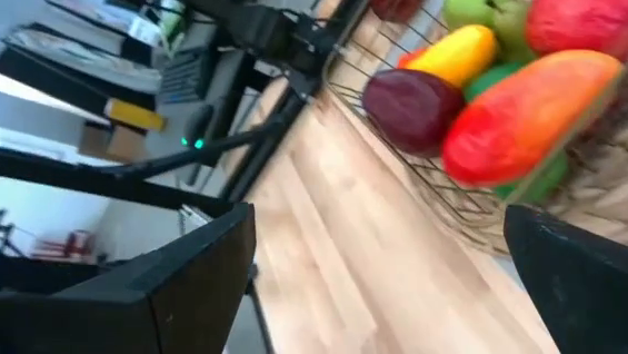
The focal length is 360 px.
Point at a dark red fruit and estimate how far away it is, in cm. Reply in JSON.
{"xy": [412, 102], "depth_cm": 27.6}
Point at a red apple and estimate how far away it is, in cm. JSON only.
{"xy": [600, 2], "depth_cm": 22.3}
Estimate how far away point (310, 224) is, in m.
0.579
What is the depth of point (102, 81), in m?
4.512
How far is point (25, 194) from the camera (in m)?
4.568
